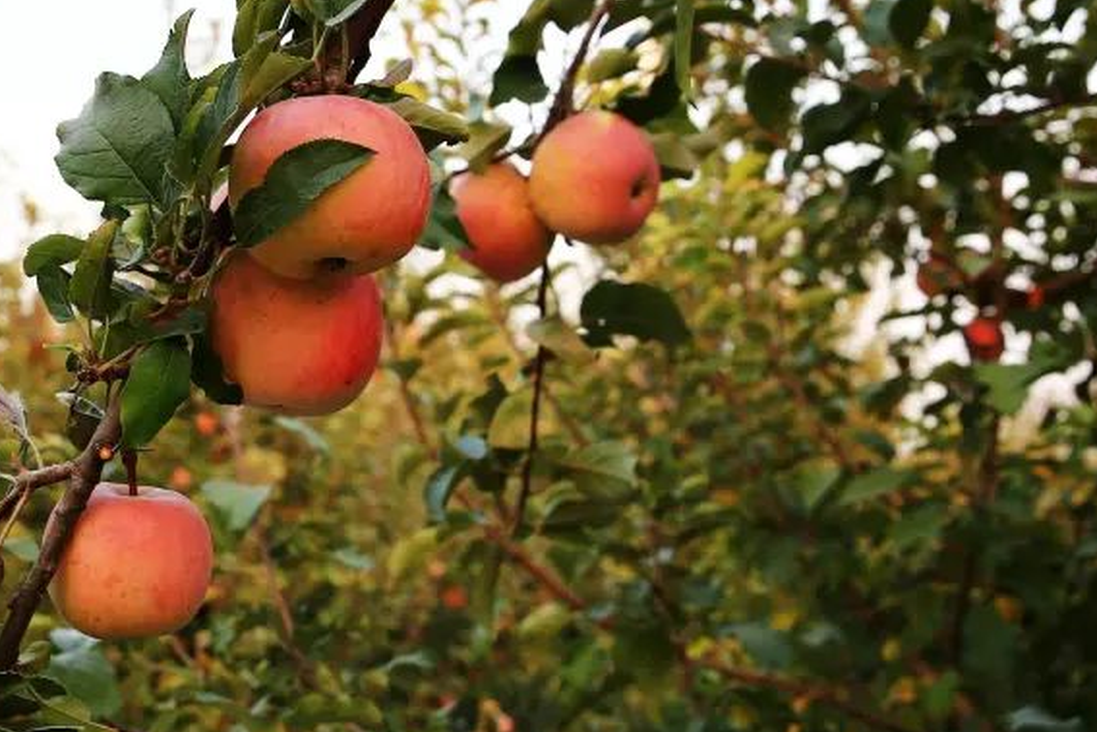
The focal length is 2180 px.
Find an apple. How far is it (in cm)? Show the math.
Position in the image: (345, 206)
Edge pixels: (262, 109), (403, 256)
Size in the image = √((403 - 262)² + (256 - 109)²) = 204 px
Physical size ≈ 7.5 cm
Depth = focal length × physical size / size in the image = 2180 × 7.5 / 204 = 80.1 cm
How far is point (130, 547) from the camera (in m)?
0.856
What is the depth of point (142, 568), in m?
0.856
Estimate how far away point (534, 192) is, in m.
1.187
